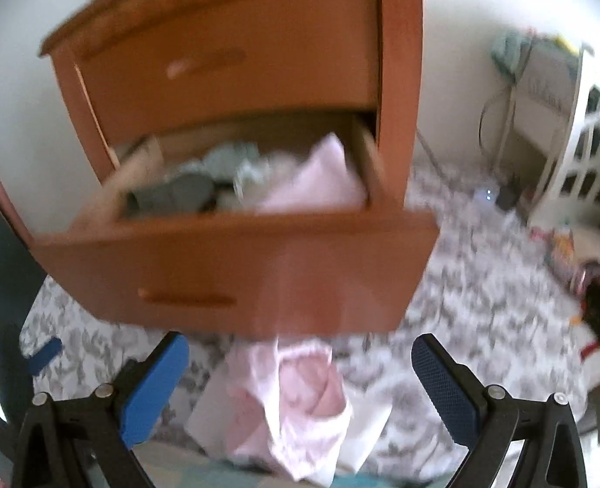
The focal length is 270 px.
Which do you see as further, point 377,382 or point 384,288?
point 377,382

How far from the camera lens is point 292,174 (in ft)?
0.94

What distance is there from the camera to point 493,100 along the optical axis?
1.693 ft

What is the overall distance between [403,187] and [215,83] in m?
0.28

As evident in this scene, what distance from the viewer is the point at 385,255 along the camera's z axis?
16.1cm

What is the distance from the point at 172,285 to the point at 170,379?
12.8 cm

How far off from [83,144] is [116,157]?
64 mm

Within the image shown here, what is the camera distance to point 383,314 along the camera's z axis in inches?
8.64

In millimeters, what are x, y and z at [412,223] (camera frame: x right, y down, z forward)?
(65, -12, 145)

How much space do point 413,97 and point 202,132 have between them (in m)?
0.34

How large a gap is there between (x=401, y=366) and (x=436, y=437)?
0.12 m

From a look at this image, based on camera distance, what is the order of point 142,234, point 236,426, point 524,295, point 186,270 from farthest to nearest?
point 524,295 → point 236,426 → point 186,270 → point 142,234

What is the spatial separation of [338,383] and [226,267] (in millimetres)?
194

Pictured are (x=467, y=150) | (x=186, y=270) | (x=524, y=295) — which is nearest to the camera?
(x=186, y=270)

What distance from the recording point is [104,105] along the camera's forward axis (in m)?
0.26

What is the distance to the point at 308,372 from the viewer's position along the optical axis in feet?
0.94

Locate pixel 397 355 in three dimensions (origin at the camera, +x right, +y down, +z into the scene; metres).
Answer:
(0.139, 0.158, 0.342)

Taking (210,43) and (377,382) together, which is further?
(377,382)

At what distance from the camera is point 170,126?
0.984ft

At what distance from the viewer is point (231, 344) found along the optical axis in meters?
0.38

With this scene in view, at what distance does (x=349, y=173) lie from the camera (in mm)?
292

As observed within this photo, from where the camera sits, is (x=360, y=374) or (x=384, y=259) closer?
(x=384, y=259)

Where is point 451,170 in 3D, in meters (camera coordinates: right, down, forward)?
(0.443, -0.218, 0.677)
